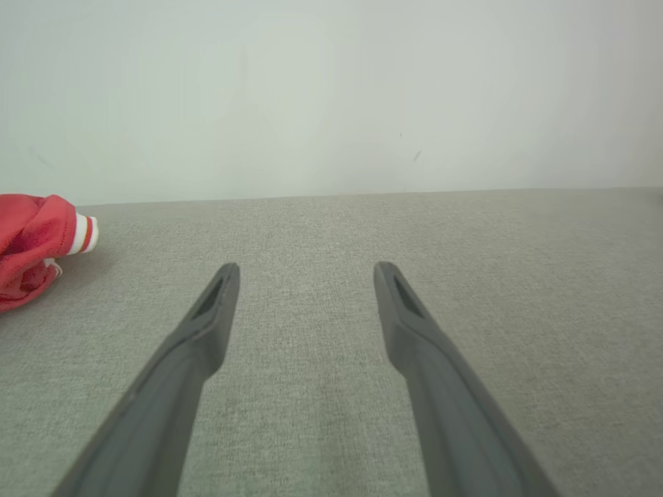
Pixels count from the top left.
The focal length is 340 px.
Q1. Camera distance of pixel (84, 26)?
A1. 15.8 inches.

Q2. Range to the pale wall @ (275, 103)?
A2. 19.3 inches.

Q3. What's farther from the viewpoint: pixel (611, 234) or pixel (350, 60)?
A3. Pixel (350, 60).

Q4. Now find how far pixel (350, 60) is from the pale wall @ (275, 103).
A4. 4.8 inches.

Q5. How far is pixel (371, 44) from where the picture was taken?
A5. 18.7 inches.

